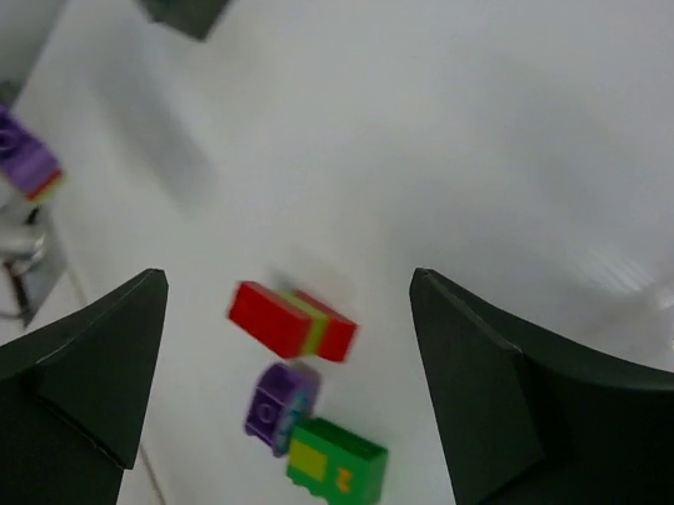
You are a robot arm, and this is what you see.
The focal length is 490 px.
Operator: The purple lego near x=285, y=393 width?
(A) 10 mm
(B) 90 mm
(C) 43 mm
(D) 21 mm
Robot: C
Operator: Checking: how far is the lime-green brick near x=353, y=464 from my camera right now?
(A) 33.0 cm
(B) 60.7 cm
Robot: A
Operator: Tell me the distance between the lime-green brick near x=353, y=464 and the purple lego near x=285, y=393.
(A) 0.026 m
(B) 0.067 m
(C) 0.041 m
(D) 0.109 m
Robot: B
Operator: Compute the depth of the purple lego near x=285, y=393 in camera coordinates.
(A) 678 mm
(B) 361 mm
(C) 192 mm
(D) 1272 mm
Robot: B
